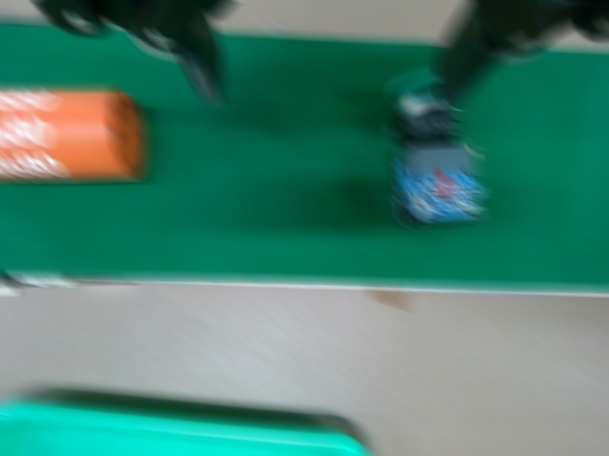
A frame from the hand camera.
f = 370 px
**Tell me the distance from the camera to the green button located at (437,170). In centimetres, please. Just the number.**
17.8

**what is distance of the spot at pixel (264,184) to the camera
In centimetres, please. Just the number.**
20.7

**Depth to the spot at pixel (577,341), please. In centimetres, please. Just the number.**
27.0

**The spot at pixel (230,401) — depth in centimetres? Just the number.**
25.6

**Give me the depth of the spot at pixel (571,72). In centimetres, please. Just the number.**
22.4

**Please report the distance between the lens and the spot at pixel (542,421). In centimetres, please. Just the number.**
26.1

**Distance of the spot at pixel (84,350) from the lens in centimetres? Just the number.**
25.7

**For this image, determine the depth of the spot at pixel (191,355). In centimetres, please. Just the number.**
25.9

